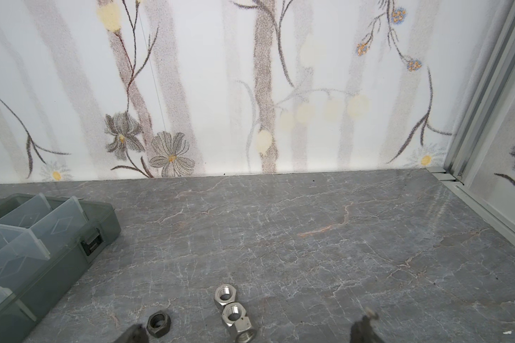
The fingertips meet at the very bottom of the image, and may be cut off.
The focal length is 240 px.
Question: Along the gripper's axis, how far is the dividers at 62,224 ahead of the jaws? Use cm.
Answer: 22.6 centimeters.

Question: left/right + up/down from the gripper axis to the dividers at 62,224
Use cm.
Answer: Left: 25.9 centimeters, then down: 8.6 centimeters.

